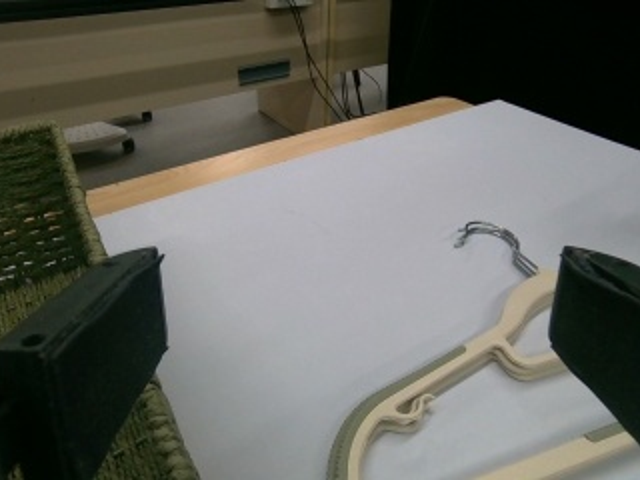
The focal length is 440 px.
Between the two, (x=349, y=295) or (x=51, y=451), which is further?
(x=349, y=295)

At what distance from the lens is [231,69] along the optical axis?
1.497 metres

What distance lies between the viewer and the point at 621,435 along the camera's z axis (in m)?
0.247

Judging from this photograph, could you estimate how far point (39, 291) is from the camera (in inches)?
12.92

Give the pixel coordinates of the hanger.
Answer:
(489, 351)

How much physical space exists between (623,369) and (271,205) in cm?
38.2

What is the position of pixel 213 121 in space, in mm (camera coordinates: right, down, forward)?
(-530, -588, 2132)

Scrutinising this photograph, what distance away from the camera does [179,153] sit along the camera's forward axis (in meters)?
1.857

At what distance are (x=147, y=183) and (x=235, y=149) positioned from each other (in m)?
1.430

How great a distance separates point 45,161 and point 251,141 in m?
1.708

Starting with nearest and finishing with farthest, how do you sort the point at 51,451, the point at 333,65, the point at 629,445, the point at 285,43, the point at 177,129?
1. the point at 51,451
2. the point at 629,445
3. the point at 285,43
4. the point at 333,65
5. the point at 177,129

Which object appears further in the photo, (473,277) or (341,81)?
(341,81)

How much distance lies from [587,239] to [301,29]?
4.632 feet

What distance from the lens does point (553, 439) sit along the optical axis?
249 mm

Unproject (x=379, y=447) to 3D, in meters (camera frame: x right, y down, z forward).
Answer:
(0.033, 0.116, 0.243)

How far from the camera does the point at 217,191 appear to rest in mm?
459

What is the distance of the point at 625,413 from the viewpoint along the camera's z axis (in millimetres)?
76

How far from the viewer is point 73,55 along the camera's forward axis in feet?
4.007
